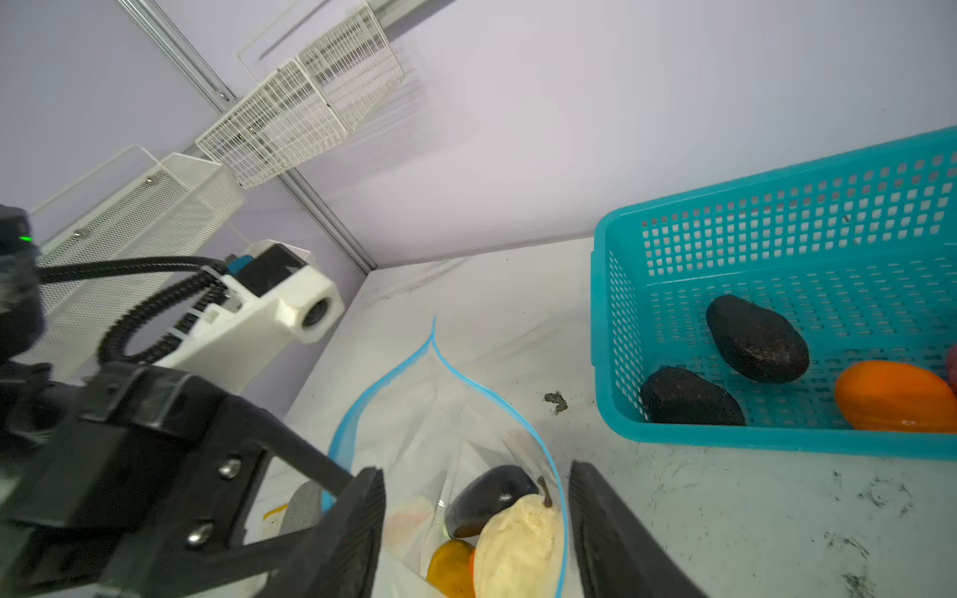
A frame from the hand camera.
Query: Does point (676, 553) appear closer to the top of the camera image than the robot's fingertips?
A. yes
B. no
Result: B
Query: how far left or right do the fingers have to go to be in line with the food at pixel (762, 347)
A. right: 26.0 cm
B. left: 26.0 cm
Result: A
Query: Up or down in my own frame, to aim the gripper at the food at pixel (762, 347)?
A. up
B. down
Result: B
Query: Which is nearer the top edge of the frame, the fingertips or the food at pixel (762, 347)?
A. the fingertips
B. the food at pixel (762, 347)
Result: B
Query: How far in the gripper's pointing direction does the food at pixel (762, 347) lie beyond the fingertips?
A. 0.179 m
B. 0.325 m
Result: A
